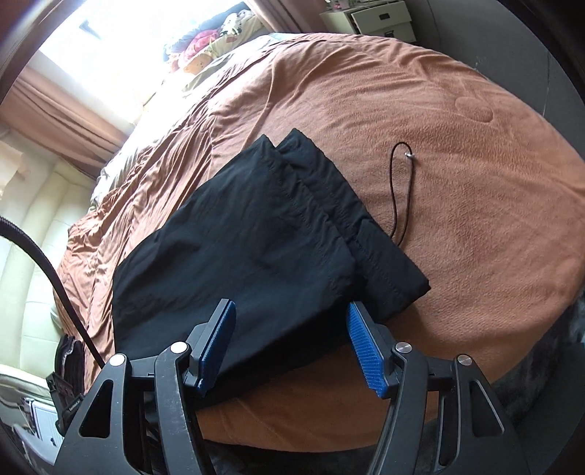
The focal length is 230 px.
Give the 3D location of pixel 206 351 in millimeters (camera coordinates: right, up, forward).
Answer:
(-32, -39, 77)

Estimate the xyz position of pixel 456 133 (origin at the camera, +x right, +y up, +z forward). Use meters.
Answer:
(0.172, 0.118, 0.172)

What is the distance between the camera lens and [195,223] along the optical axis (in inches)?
9.55

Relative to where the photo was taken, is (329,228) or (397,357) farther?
(329,228)

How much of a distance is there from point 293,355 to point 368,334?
7.5 cm

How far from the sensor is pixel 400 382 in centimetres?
6.0

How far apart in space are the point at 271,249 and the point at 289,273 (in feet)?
0.090

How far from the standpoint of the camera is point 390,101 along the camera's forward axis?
0.242 metres

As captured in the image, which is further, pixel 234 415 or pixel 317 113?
pixel 317 113

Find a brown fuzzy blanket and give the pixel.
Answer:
(475, 219)

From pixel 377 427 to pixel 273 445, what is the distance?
80 millimetres

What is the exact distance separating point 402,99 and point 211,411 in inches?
16.57

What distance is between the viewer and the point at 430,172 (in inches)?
6.77

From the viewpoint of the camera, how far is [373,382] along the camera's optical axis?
7.2 centimetres

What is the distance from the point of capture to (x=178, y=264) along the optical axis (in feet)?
0.760

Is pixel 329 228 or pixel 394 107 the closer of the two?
pixel 329 228

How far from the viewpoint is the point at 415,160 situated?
7.33 inches

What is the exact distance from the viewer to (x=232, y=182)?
0.229 meters
